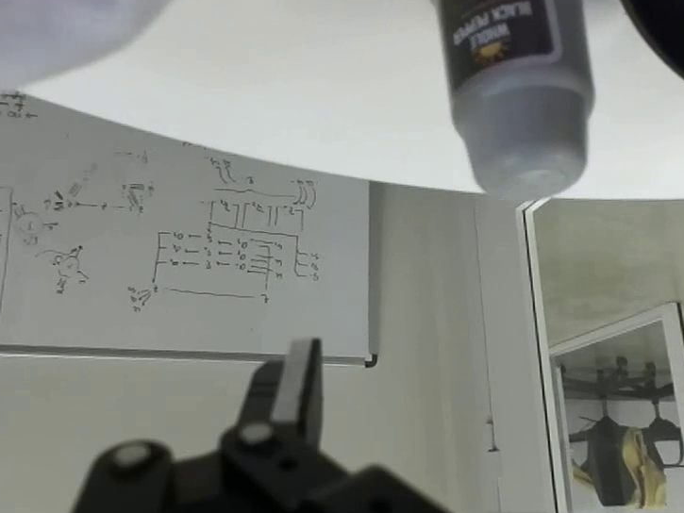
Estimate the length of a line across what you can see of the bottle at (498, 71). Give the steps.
Physical size ~ 3.6 cm
Edge pixels: (448, 74), (590, 66)
Size in the image = sqrt((590 - 448)**2 + (74 - 66)**2) = 142 px
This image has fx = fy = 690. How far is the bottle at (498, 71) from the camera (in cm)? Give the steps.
Distance = focal length * physical size / size in the image = 690 * 3.6 / 142 = 17.5 cm
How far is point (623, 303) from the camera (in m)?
3.227
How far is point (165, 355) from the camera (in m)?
1.346
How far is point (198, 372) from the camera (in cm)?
136.4
